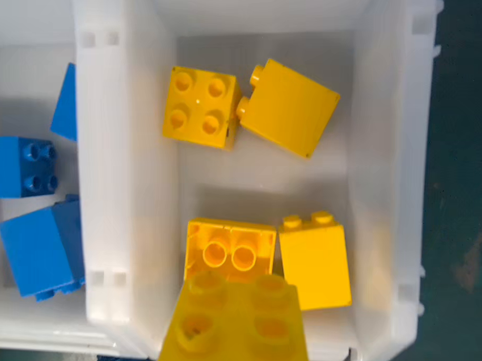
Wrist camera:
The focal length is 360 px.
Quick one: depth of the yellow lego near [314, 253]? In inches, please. 7.0in
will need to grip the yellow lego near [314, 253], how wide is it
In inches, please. 1.2in
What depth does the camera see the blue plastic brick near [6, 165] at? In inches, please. 7.6in
